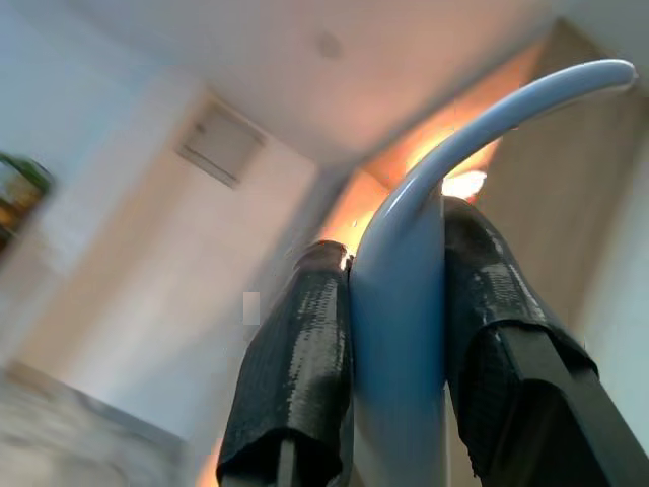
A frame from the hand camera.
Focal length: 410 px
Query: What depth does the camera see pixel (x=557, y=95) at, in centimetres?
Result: about 6.8 cm
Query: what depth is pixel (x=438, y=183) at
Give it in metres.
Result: about 0.072 m
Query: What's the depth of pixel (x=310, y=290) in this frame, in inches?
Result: about 2.7 in
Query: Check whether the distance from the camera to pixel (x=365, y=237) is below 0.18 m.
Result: yes
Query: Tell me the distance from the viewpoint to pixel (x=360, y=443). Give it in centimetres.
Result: about 8.3 cm
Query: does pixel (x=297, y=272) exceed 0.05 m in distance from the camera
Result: yes
